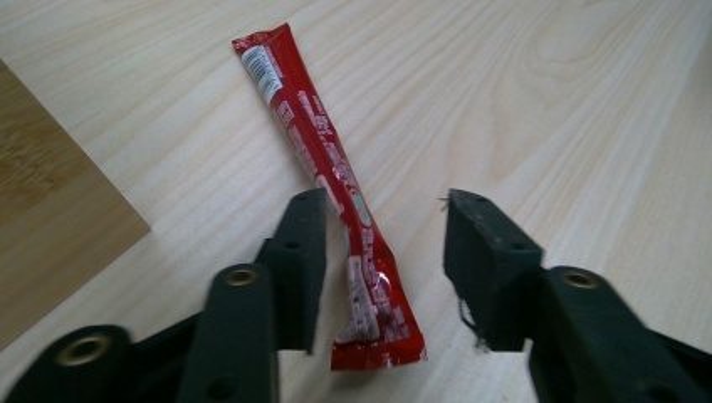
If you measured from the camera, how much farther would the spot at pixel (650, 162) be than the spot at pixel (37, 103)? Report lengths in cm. About 10.2 cm
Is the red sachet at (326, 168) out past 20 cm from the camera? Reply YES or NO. NO
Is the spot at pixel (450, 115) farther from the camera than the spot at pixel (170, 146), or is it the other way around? The spot at pixel (450, 115)
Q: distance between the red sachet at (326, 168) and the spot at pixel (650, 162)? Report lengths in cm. About 15.7 cm
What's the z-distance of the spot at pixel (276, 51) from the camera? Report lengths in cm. About 15.9 cm
